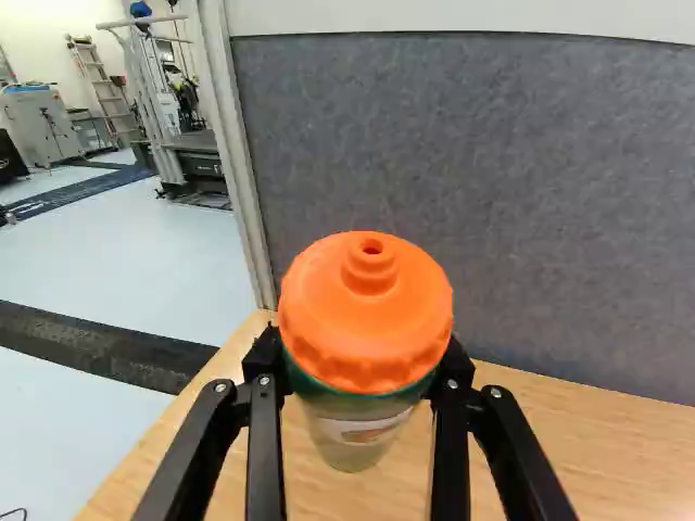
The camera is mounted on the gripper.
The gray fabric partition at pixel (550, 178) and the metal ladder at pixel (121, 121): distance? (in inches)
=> 299.1
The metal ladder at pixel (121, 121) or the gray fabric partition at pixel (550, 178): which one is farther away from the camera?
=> metal ladder
